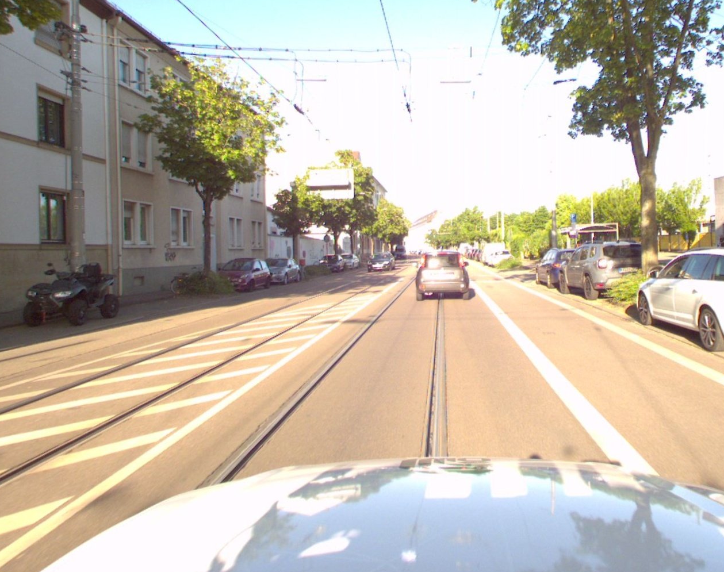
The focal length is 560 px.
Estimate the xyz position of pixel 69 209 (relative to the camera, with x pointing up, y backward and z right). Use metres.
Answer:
(2.54, -19.73, -9.37)

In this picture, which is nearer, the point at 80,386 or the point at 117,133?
the point at 80,386

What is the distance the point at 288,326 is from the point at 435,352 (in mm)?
4557

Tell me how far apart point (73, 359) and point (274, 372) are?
3.69 metres

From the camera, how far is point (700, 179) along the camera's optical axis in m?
54.2

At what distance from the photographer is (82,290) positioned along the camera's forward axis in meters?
15.0

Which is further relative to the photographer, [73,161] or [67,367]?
[73,161]

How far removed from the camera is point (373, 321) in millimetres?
12257

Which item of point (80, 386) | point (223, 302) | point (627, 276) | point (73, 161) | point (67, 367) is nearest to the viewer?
point (80, 386)

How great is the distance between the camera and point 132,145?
23.4 meters

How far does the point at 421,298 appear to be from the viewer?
16226mm

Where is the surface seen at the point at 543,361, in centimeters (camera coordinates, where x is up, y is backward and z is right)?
(-100, -732, 249)

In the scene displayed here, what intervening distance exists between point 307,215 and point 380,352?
2890cm

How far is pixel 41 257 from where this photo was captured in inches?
722

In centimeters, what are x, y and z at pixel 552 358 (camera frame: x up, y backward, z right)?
(-99, -753, 269)

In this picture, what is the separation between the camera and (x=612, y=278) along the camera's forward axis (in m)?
14.0

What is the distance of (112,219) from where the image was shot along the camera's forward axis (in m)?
21.9

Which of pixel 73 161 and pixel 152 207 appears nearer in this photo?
pixel 73 161

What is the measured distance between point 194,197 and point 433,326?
20518 mm

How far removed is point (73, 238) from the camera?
16.8 meters

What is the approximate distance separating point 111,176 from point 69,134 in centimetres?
254

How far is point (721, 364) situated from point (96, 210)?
2019cm

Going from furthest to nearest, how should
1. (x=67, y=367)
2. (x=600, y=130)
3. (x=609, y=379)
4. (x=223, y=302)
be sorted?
(x=223, y=302) > (x=600, y=130) > (x=67, y=367) > (x=609, y=379)
